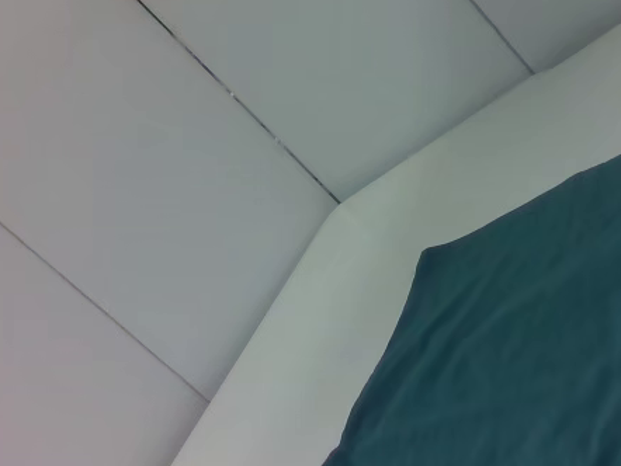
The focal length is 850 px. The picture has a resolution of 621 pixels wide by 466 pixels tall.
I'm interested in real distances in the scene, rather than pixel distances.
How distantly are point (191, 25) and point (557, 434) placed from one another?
874 mm

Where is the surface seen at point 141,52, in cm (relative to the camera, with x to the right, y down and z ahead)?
(-22.6, -24.3, 116.8)

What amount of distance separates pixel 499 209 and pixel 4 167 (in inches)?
22.11

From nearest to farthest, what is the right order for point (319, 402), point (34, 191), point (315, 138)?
1. point (319, 402)
2. point (34, 191)
3. point (315, 138)

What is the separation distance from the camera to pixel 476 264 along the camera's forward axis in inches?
28.97

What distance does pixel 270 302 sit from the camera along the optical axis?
1.191 meters

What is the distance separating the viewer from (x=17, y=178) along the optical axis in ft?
3.286

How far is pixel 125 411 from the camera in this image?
1.005m

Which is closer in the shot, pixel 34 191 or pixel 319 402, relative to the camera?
pixel 319 402

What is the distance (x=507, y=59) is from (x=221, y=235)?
44.2 centimetres

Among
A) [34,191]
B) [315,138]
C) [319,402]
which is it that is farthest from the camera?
[315,138]

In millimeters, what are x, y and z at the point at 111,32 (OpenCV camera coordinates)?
(-259, -263, 1146)

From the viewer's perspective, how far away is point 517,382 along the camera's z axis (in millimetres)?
546

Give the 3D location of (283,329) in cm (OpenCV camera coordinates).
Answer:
(-3.4, 11.9, 105.4)

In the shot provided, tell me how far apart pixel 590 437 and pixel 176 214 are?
2.509 feet

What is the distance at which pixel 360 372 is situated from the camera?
30.00 inches

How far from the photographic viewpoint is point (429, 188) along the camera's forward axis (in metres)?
1.015

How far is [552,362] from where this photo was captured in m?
0.528

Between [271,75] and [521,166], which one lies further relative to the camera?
[271,75]

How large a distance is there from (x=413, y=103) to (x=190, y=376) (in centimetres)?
45.7

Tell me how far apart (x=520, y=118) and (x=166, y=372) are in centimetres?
51.9

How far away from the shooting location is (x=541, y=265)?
2.088ft

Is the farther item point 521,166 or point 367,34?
point 367,34
